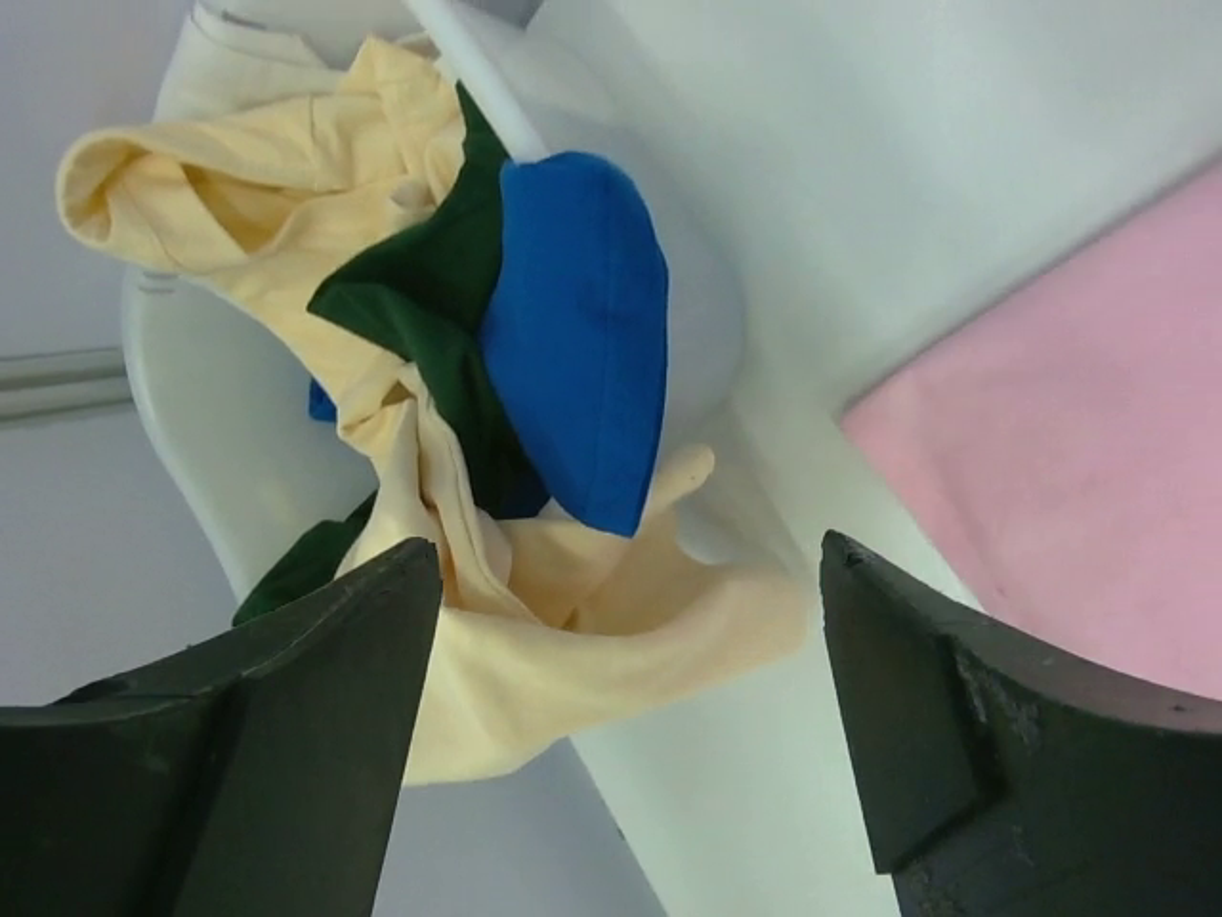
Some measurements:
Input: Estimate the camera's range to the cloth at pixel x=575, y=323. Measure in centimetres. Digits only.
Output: 22.4
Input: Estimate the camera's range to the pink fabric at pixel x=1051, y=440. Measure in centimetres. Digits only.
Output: 29.3
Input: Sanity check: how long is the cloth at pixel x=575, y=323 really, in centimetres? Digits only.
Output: 11.0
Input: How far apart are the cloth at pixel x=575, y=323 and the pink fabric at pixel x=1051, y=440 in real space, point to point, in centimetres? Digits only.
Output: 20.0
